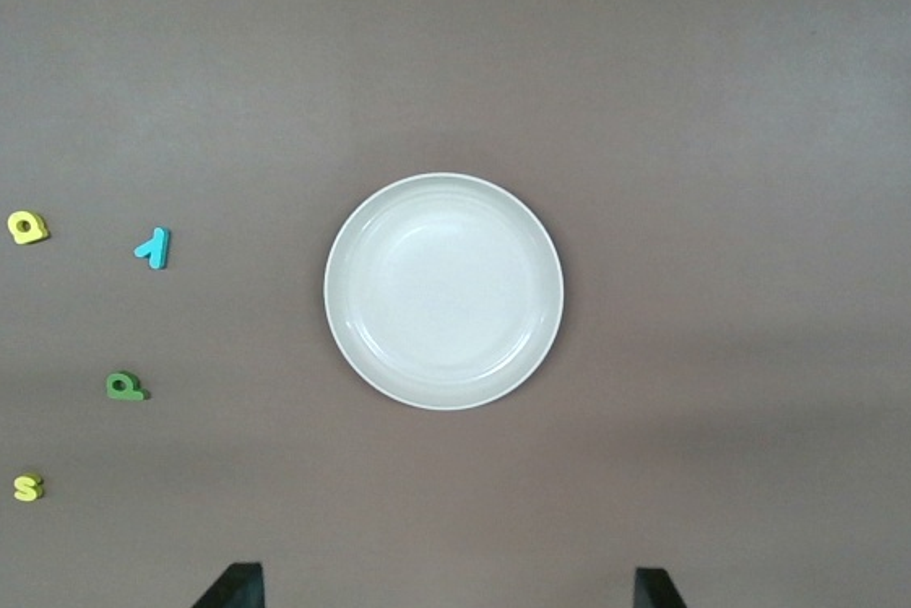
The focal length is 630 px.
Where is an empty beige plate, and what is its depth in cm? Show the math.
Position in the image: (442, 291)
Edges: (323, 292), (564, 292)
Size in pixels = 564 - 323 = 241 px
True size ≈ 20.0 cm
Depth = focal length * true size / size in pixels = 630 * 20.0 / 241 = 52.3 cm
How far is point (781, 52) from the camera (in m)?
0.505
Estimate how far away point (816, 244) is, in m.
0.541
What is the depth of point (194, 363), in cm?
55.9
